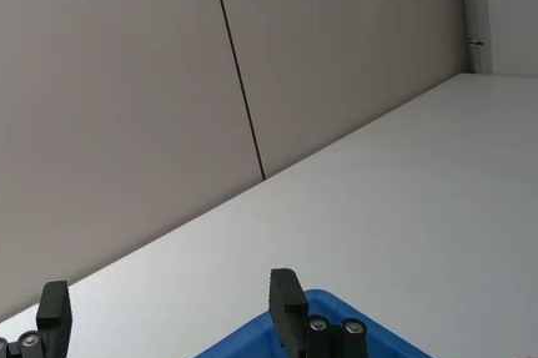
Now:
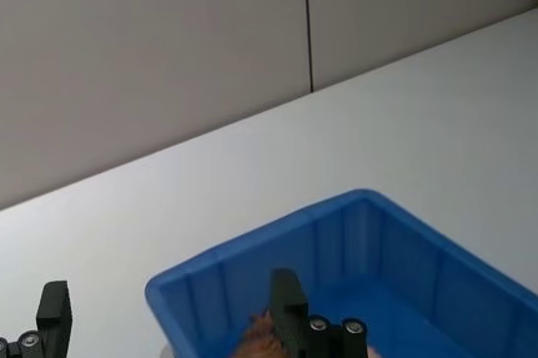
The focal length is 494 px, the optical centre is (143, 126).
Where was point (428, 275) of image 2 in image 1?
out of view
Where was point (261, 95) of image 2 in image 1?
[212, 191]
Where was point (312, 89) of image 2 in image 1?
[263, 176]
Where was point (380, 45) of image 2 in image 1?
[320, 127]
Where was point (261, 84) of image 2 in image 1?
[210, 180]
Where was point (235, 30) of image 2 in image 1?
[176, 132]
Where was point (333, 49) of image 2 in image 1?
[276, 136]
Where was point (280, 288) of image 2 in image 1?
on the gripper
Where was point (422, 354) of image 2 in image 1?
out of view
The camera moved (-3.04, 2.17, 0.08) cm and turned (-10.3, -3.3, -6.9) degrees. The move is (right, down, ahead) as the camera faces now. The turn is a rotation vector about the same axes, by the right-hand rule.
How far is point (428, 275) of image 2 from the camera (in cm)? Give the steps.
Same point in image 1: out of view, so can't triangulate
Depth by eye ~ 30.3 cm
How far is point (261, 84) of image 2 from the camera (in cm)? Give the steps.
Same point in image 1: (210, 180)
Lens distortion: small
Corrected for the turn = (210, 180) rotated by (10.3, 3.3, 6.9) degrees = (237, 101)
Parallax in x = 237 - 261 = -24 px
Pixels from centre = 237 - 143 = 94 px
Depth = (focal length * move right - pixels from centre * move ahead) / parallax = (494 * (-3.04) - 94 * 0.08) / (-24) = (-1501.76 - 7.52) / (-24) = -1509.28 / (-24) = 62.9 cm
